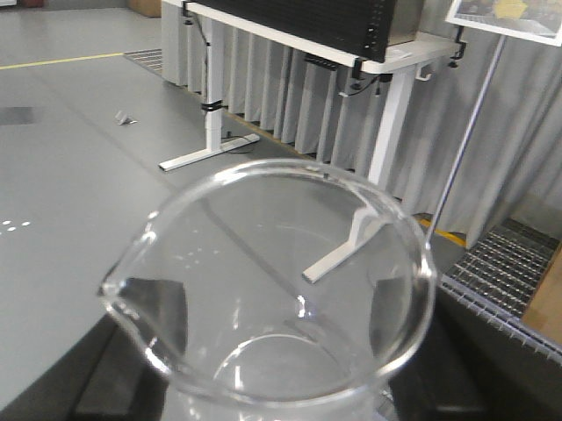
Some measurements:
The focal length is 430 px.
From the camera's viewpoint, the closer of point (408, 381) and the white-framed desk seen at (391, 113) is point (408, 381).
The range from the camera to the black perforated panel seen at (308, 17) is 1.34 m.
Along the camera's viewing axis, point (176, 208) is 0.12 m out.
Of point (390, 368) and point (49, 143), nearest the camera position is point (390, 368).
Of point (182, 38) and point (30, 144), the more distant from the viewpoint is point (182, 38).
